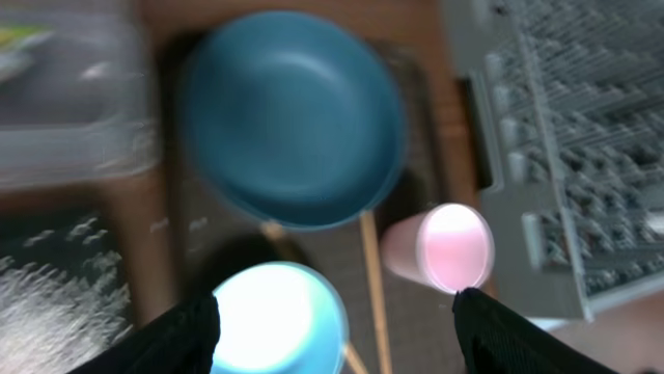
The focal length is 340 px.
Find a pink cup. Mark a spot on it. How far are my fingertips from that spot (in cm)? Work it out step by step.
Where the fingertips would meet: at (331, 307), depth ≈ 9.5 cm
Pink cup: at (437, 245), depth ≈ 30.9 cm
Forward = object depth - fingertip depth = 30.9 - 9.5 = 21.4 cm
Right of the fingertips ≈ 9.5 cm
Down from the fingertips ≈ 2.0 cm
Distance = sqrt(forward^2 + right^2 + down^2) = sqrt(21.4^2 + 9.5^2 + 2.0^2) = 23.5 cm
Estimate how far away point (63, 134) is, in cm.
26.3
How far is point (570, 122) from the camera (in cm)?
50.4
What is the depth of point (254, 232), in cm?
30.9
